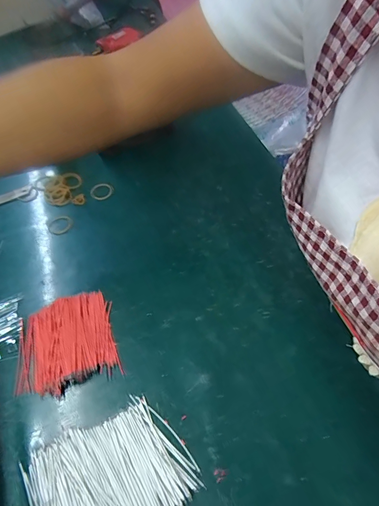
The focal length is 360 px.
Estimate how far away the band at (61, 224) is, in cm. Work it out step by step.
Opposite edges: (47, 225), (72, 225)
True size ~ 3.3 cm
Size in pixels = 72 - 47 = 25 px
Distance = focal length * true size / size in pixels = 360 * 3.3 / 25 = 47.5 cm
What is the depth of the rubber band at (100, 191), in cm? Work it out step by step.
Opposite edges: (90, 192), (113, 192)
True size ~ 3.3 cm
Size in pixels = 113 - 90 = 23 px
Distance = focal length * true size / size in pixels = 360 * 3.3 / 23 = 51.7 cm
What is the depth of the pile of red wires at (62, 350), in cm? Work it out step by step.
Opposite edges: (17, 370), (123, 370)
True size ~ 10.5 cm
Size in pixels = 123 - 17 = 106 px
Distance = focal length * true size / size in pixels = 360 * 10.5 / 106 = 35.7 cm
